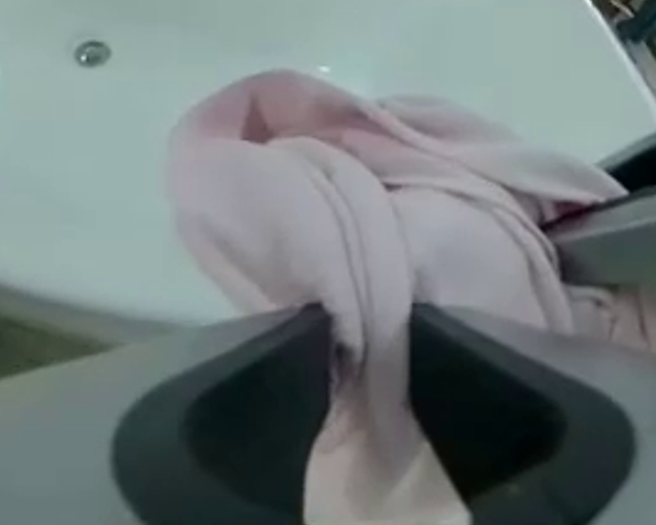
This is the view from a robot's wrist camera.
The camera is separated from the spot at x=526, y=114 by 46.5cm.
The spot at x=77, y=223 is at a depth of 52.1cm.
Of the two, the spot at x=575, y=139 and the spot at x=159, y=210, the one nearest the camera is the spot at x=575, y=139.
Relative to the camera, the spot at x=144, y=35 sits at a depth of 59.9cm.
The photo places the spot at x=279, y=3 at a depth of 58.3cm.
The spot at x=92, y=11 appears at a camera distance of 56.4cm.
